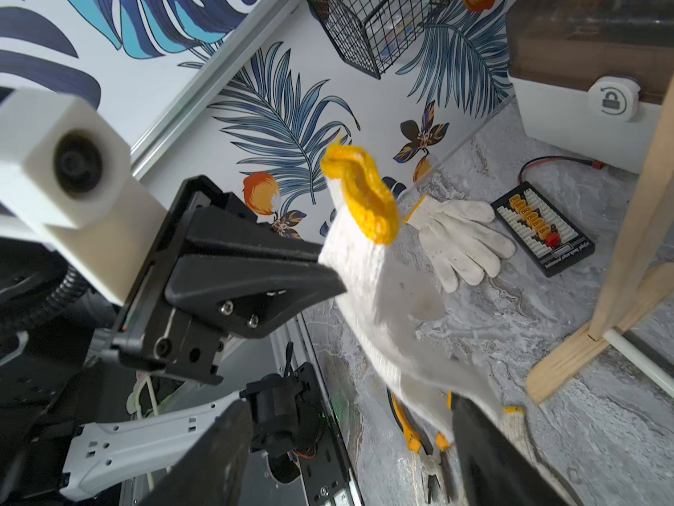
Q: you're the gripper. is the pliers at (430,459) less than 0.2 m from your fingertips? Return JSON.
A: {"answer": false}
